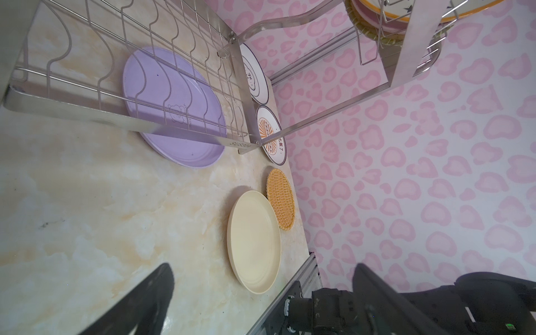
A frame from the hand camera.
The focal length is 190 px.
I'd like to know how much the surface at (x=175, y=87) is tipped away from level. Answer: 12 degrees
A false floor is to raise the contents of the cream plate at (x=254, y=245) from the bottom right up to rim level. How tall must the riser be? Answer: 1.9 centimetres
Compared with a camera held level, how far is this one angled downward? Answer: 26 degrees
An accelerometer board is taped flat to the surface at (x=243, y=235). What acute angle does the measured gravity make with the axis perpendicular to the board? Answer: 3 degrees
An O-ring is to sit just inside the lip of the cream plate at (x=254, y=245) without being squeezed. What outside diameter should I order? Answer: 18.3 centimetres
